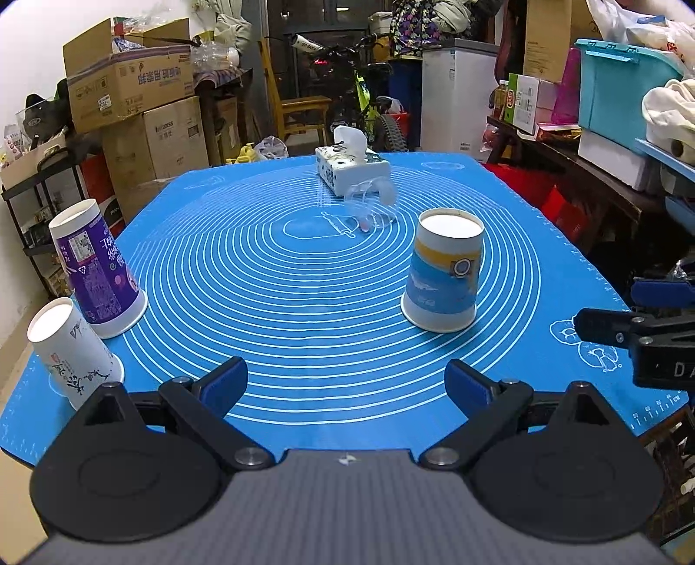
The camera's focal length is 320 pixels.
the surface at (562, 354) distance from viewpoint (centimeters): 23
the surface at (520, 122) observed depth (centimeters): 98
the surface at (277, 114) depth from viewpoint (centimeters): 190
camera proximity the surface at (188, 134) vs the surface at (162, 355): surface at (162, 355)
